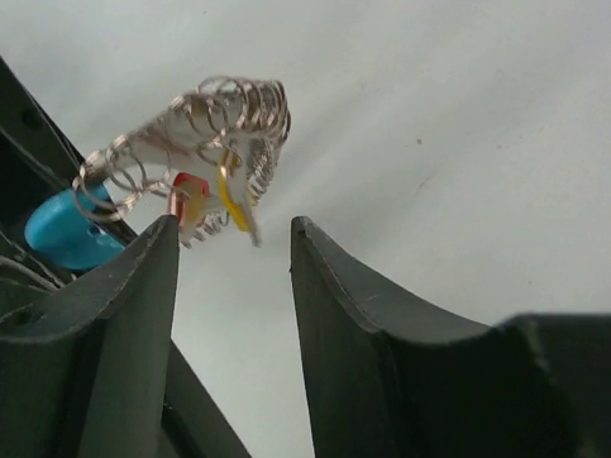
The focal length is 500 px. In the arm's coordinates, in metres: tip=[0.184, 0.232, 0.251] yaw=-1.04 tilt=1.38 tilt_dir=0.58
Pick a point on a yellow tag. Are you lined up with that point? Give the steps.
Yellow tag: at (229, 205)
Spot straight below the gripper: (334, 340)
Gap right in the picture ~ -0.013 m
Gap up in the picture ~ 0.023 m
Picture right, in the arm's axes = (cos(yaw), sin(yaw)) = (cos(-1.04), sin(-1.04)) = (0.506, -0.862)
Picture up, in the arm's axes = (-sin(yaw), cos(yaw)) = (0.862, 0.506)
Move = gap right * picture right + gap up * picture up = -0.013 * (0.506, -0.862) + 0.023 * (0.862, 0.506) = (0.013, 0.023) m
Target = tip + move = (0.184, 0.232) + (0.013, 0.023) = (0.197, 0.255) m
Distance to move = sqrt(0.013**2 + 0.023**2) = 0.026 m
Lined up (within 0.02 m)? 0.026 >= 0.02, so no
